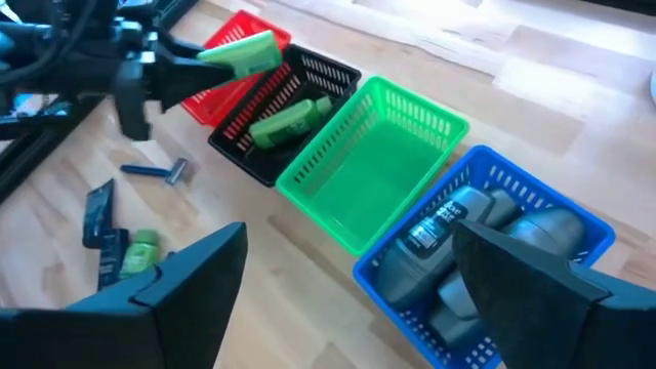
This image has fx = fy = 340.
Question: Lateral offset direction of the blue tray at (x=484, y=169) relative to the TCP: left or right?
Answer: Right

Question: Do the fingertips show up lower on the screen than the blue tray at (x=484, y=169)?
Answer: Yes

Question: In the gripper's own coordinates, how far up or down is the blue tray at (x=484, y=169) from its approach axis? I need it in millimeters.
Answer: 31 mm down

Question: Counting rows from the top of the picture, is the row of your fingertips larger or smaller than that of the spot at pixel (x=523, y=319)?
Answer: Smaller

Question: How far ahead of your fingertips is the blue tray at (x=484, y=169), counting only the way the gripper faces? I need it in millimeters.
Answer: 175 mm

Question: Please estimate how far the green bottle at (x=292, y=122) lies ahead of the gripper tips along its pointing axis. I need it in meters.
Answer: 0.266 m

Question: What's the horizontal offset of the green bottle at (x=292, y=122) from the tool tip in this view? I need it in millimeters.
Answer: 49 mm to the left

